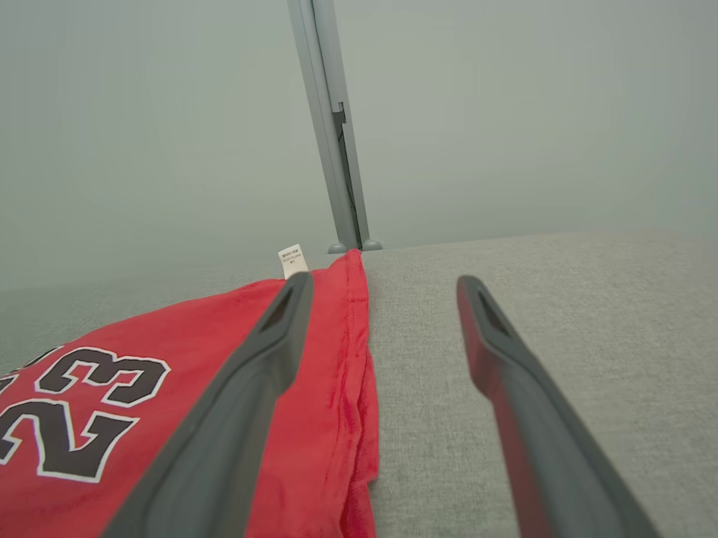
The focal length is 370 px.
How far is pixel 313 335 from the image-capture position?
269mm

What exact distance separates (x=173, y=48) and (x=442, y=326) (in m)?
0.619

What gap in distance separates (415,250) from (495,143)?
1.023 feet

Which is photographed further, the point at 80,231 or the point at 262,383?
the point at 80,231

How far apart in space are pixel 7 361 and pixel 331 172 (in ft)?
1.617

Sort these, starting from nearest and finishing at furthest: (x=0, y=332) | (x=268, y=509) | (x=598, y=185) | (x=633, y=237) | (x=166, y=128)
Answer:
(x=268, y=509) → (x=633, y=237) → (x=0, y=332) → (x=598, y=185) → (x=166, y=128)

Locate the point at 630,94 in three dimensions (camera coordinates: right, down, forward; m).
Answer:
(0.428, -0.278, 0.530)

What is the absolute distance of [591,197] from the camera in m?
0.619

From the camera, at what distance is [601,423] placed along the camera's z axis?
18.4 cm

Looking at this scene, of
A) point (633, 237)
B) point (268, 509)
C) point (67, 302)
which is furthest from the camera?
point (67, 302)

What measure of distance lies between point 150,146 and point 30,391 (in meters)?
0.555

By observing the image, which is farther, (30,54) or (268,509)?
(30,54)

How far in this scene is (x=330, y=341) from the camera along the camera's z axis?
10.35 inches

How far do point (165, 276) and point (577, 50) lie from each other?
659mm

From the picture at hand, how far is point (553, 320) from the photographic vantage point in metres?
0.259

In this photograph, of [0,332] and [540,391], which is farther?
[0,332]

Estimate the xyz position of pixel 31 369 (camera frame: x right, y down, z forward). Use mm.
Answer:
(-222, 68, 256)

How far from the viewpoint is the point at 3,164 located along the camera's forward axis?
2.382 ft

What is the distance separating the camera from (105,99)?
2.105 ft

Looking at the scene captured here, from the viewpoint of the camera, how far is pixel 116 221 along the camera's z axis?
2.500 ft

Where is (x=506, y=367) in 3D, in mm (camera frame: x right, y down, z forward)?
(31, 21, 74)

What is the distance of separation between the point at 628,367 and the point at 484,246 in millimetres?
205

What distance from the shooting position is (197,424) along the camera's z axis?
0.064 meters
